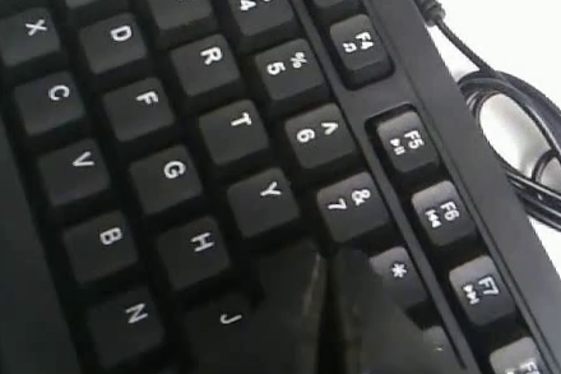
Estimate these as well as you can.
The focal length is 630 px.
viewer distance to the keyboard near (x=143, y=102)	152mm
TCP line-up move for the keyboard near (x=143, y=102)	left by 44mm, then up by 32mm
